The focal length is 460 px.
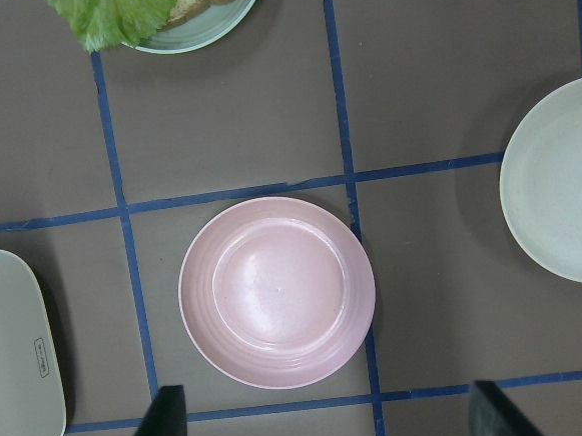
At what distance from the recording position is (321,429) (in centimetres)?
51.2

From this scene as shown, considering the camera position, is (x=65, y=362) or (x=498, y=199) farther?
(x=65, y=362)

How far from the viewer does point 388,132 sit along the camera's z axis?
0.476 m

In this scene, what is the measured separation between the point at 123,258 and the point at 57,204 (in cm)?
9.1

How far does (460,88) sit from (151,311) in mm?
400

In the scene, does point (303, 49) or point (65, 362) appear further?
point (65, 362)

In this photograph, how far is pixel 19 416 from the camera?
43.3 centimetres

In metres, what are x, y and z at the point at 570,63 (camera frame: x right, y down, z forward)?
(0.276, -0.153, 0.461)

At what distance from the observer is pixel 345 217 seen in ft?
1.602

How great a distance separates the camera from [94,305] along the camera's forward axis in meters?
0.509

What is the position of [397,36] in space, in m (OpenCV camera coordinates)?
(0.106, -0.181, 0.467)

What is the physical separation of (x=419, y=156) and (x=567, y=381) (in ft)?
0.948

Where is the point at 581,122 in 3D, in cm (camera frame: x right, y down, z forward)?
(28.4, -9.4, 45.7)

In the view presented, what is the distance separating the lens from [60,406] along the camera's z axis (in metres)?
0.493

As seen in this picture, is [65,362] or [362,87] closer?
[362,87]

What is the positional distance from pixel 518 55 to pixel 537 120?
0.232ft

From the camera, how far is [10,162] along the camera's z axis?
49.7 cm

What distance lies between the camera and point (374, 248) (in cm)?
49.0

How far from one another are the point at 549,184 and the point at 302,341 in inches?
11.79

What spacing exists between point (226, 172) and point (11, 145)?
233 millimetres

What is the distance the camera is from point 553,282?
0.483 metres
